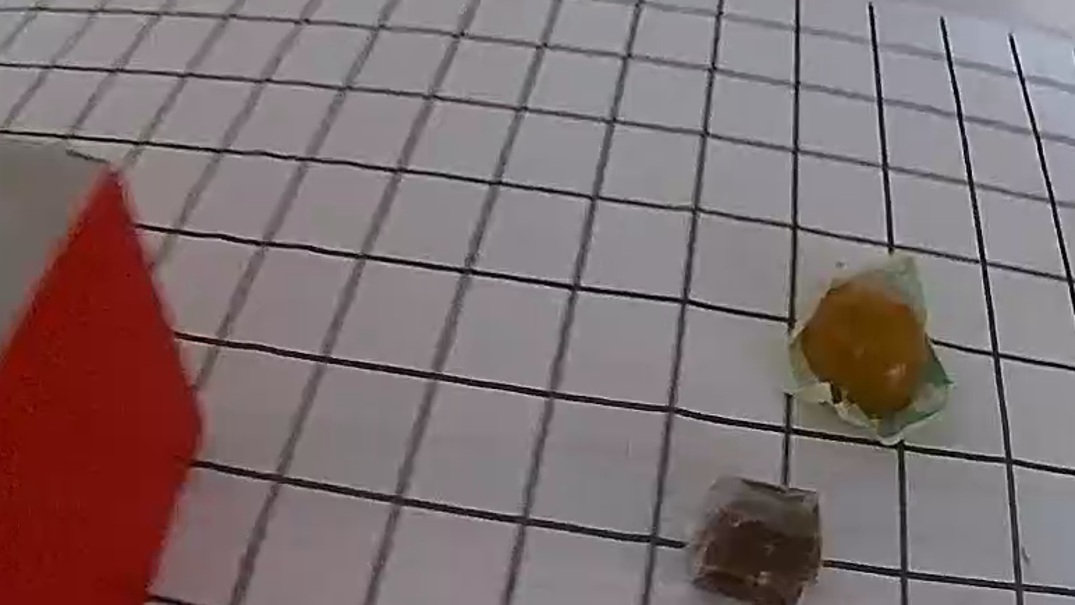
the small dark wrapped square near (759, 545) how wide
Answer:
I'd put it at 36 millimetres.
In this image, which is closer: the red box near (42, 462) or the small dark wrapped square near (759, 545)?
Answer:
Going with the red box.
